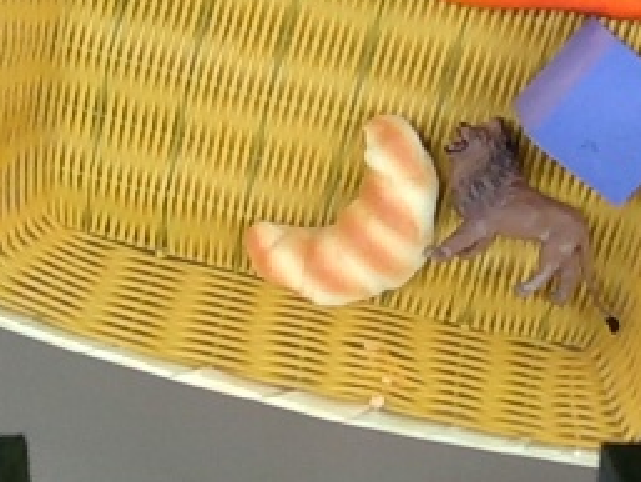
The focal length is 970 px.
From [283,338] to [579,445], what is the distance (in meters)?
0.16

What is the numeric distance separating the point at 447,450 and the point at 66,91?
0.30 meters

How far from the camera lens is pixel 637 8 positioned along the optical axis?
1.497 feet

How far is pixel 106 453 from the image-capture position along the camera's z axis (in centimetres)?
61.8

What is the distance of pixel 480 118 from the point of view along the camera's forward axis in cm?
50.5

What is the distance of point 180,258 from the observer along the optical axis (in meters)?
0.56

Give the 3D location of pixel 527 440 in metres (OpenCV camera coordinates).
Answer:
(0.106, 0.101, 0.502)

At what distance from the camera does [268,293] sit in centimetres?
55.3

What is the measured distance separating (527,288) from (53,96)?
0.28 meters

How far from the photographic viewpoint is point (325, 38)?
499mm

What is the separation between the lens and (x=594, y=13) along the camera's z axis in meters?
0.47

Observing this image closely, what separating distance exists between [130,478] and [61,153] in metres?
0.21

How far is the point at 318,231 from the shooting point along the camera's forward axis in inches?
20.74

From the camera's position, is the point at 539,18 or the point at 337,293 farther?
the point at 337,293

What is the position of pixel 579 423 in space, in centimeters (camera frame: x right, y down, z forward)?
(13.6, 9.4, 51.2)

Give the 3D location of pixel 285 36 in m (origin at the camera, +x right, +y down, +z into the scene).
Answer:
(-0.018, -0.108, 0.501)

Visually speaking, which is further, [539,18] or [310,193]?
[310,193]

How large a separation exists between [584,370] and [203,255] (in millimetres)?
222

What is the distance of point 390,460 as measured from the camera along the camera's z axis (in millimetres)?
596

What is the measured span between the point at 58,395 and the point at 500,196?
29.5 cm
